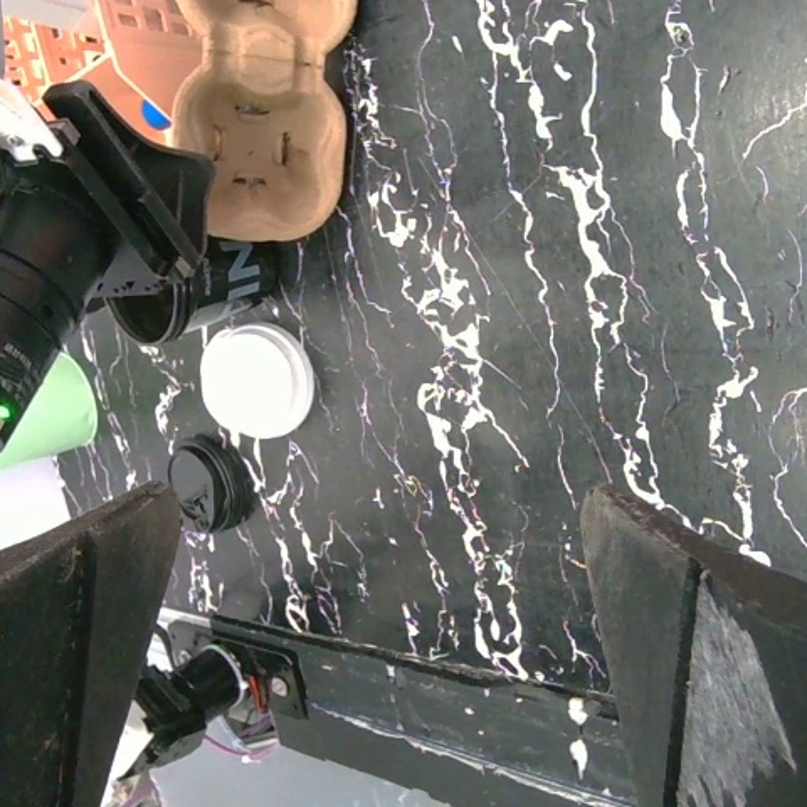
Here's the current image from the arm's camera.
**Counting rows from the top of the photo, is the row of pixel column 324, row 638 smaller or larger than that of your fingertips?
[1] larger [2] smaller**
1

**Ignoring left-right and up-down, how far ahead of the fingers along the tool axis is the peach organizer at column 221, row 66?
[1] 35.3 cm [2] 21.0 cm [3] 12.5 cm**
1

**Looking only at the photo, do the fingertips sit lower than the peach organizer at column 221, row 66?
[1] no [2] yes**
2

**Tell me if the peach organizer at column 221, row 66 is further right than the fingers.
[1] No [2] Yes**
1

